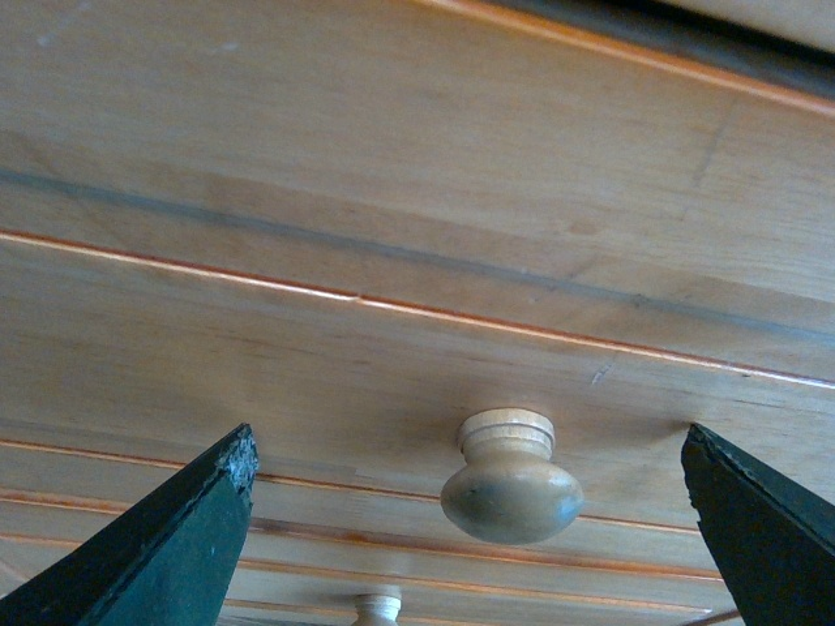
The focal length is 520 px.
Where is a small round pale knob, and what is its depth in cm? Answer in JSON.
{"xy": [512, 496], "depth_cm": 8.7}
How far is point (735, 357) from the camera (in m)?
0.085
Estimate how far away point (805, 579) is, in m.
0.071
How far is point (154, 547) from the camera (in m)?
0.068
